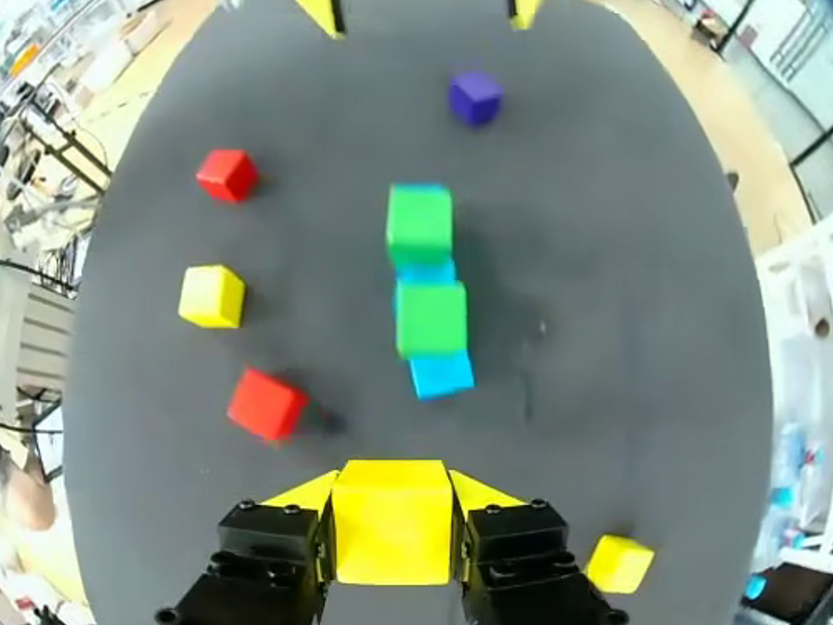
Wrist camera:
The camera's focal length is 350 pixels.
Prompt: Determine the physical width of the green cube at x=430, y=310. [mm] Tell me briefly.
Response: The green cube at x=430, y=310 has a width of 29 mm.

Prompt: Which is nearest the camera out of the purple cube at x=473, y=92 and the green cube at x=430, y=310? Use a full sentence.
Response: Of the purple cube at x=473, y=92 and the green cube at x=430, y=310, the lower depth value goes to the green cube.

